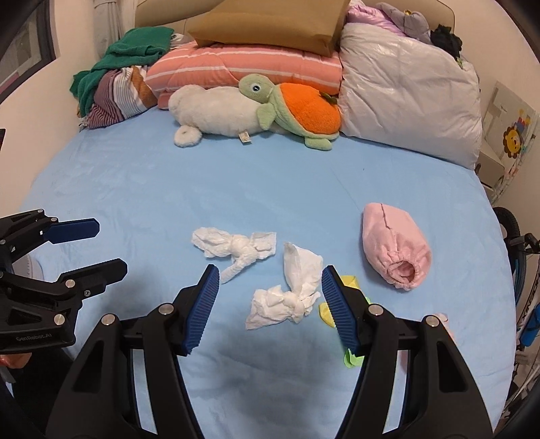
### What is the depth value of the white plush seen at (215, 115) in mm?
About 403 millimeters

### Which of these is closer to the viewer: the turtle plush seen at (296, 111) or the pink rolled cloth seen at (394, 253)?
The pink rolled cloth

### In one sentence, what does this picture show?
It shows a bed with a light blue sheet, small crumpled fabric items scattered on it, and pillows and plush toys at the far end, with black robotic gripper parts in the foreground.

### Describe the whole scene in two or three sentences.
A bed covered with a light blue sheet has two crumpled white items, a yellow and green item, and pink bundled items lying on it. At the far end are a white plush toy, a green and orange turtle plush, and several pillows, including an orange striped one. Black jointed gripper fingers reach in from the bottom and left of the view.

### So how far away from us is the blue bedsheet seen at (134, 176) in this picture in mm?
About 388 millimeters

